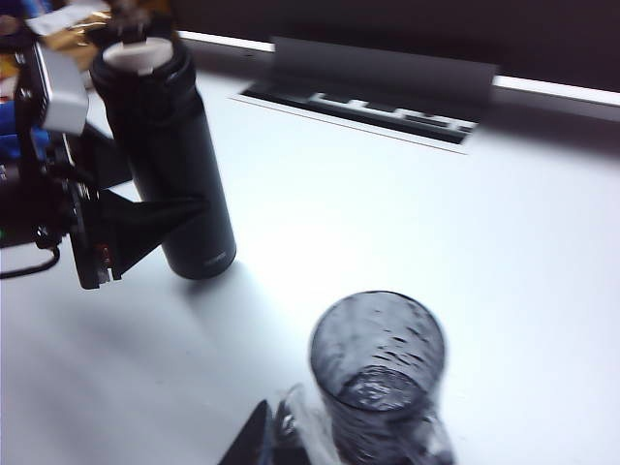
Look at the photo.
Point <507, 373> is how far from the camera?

322 millimetres.

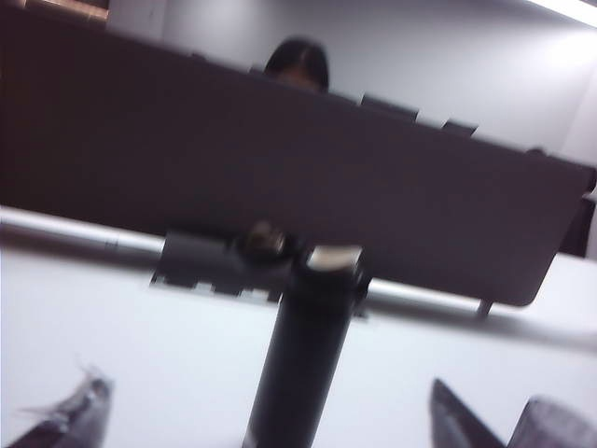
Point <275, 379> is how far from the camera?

374 millimetres.

